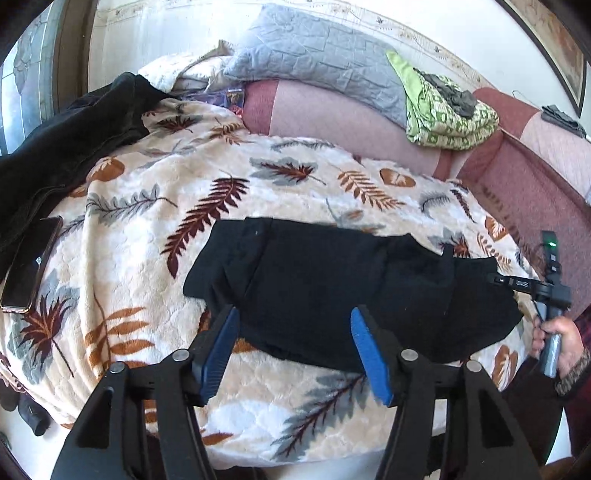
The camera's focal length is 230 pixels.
Find any black pants and give the pixel.
(x=353, y=289)
Locate the green folded blanket and estimate the distance from the camera (millimetres).
(x=447, y=108), 533 millimetres
Depth ordering question: the spot at (x=436, y=164) in front of the spot at (x=202, y=367) relative to the camera?
No.
Work out how far the spot at (x=343, y=253) is from the leaf-patterned blanket at (x=153, y=229).
231 millimetres.
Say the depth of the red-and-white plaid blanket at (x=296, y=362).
I don't see any red-and-white plaid blanket in this image.
